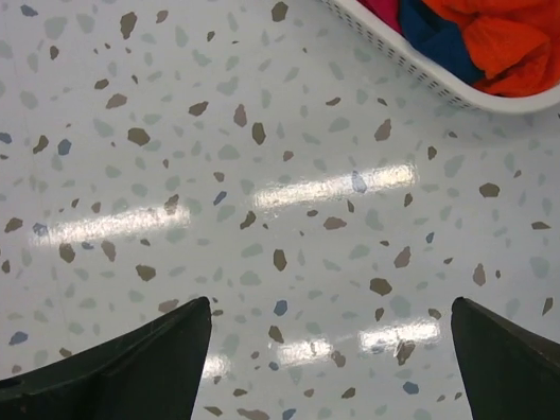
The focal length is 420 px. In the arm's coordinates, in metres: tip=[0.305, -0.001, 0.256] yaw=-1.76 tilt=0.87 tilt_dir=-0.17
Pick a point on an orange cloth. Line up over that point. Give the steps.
Orange cloth: pixel (527, 42)
Spot straight below the gripper: (336, 277)
Error right in the picture ≈ 0.127 m
Error up in the picture ≈ 0.161 m
Picture right, in the arm's axes = (cos(yaw), sin(yaw)) = (cos(-1.76), sin(-1.76)) = (-0.188, -0.982)
Picture up, in the arm's axes = (-sin(yaw), cos(yaw)) = (0.982, -0.188)
Move = error right · picture right + error up · picture up = 0.127 · (-0.188, -0.982) + 0.161 · (0.982, -0.188) = (0.134, -0.155) m
Target = tip + move = (0.305, -0.001) + (0.134, -0.155) = (0.439, -0.156) m
Distance to move = √(0.134² + (-0.155)²) = 0.205 m
Lined up already (within 0.02 m)? 0.205 ≥ 0.02, so no
